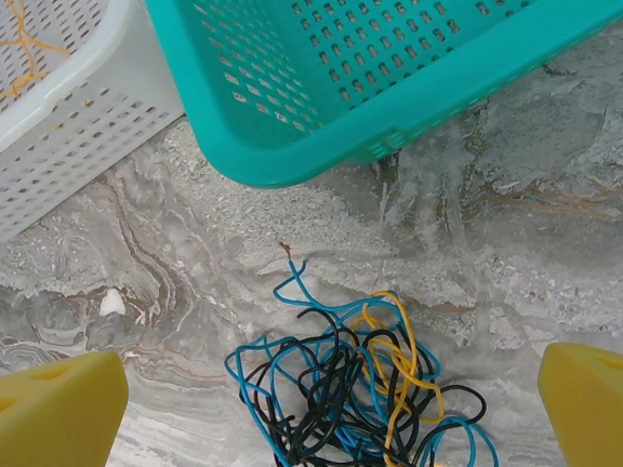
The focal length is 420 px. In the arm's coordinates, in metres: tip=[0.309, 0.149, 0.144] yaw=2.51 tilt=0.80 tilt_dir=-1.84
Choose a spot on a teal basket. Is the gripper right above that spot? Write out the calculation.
Teal basket: pixel (316, 58)
Spot straight below the gripper: (418, 348)
Error right in the picture ≈ -0.049 m
Error up in the picture ≈ 0.171 m
Picture right, in the arm's axes = (cos(yaw), sin(yaw)) = (cos(2.51), sin(2.51)) = (-0.807, 0.590)
Picture up, in the arm's axes = (-sin(yaw), cos(yaw)) = (-0.590, -0.807)
Move = error right × picture right + error up × picture up = -0.049 × (-0.807, 0.590) + 0.171 × (-0.590, -0.807) = (-0.061, -0.167) m
Target = tip + move = (0.309, 0.149) + (-0.061, -0.167) = (0.248, -0.018) m
Distance to move = √((-0.061)² + (-0.167)²) = 0.178 m
Lined up (within 0.02 m)? 0.178 ≥ 0.02, so no
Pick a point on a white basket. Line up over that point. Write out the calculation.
White basket: pixel (106, 96)
Spot straight below the gripper: (418, 348)
Error right in the picture ≈ -0.140 m
Error up in the picture ≈ 0.127 m
Picture right, in the arm's axes = (cos(yaw), sin(yaw)) = (cos(2.51), sin(2.51)) = (-0.807, 0.590)
Picture up, in the arm's axes = (-sin(yaw), cos(yaw)) = (-0.590, -0.807)
Move = error right × picture right + error up × picture up = -0.140 × (-0.807, 0.590) + 0.127 × (-0.590, -0.807) = (0.038, -0.185) m
Target = tip + move = (0.309, 0.149) + (0.038, -0.185) = (0.347, -0.036) m
Distance to move = √(0.038² + (-0.185)²) = 0.189 m
Lined up before moving (within 0.02 m)? 0.189 ≥ 0.02, so no
